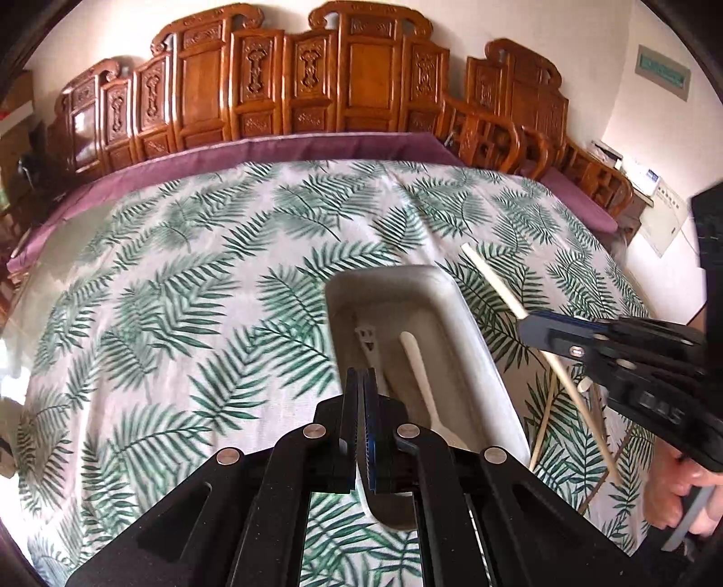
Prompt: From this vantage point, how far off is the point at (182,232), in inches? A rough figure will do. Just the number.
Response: 14

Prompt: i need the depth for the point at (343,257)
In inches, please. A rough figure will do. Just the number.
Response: 13

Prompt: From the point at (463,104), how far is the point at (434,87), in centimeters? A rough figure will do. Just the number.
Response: 21

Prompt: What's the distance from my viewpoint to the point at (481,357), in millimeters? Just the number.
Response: 210

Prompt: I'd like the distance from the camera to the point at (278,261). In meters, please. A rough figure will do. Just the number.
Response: 0.32

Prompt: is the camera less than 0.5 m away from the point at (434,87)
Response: No

